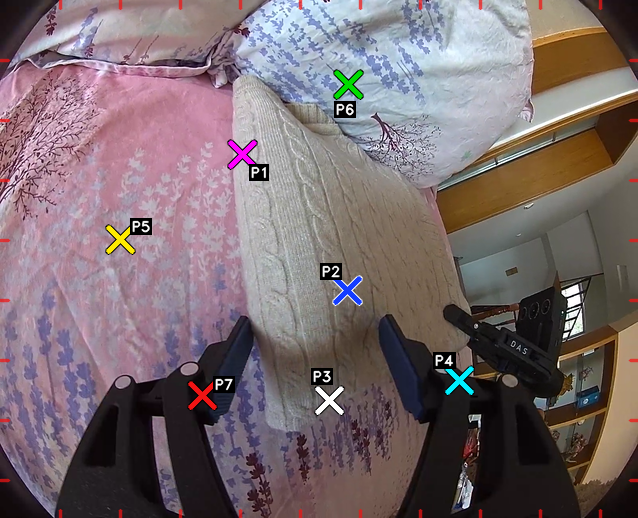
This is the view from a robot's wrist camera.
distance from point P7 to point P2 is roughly 85 millimetres
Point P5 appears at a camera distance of 92 millimetres.
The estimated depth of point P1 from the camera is 127 millimetres.
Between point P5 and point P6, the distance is 208 millimetres.
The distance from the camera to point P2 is 124 millimetres.
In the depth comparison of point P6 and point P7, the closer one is point P7.
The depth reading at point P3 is 104 millimetres.
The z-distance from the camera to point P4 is 65 millimetres.
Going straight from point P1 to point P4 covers 150 millimetres.
